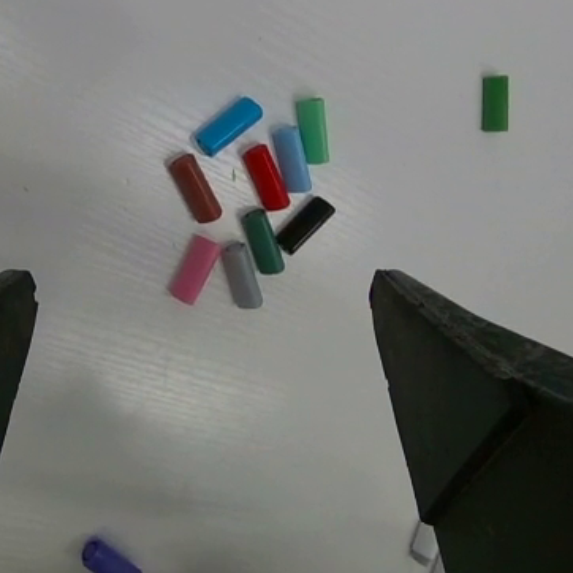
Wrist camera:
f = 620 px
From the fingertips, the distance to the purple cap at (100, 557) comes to 19.9 cm.
